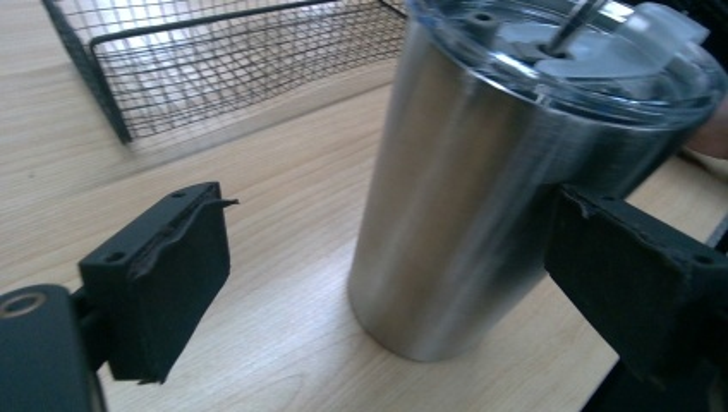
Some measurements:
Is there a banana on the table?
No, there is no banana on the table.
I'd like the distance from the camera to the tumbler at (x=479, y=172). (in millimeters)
106 millimetres
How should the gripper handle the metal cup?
Keep it upright and grip its sides
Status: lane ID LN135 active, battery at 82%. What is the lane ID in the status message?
LN135
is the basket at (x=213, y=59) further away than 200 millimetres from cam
Yep
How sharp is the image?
Slightly blurry
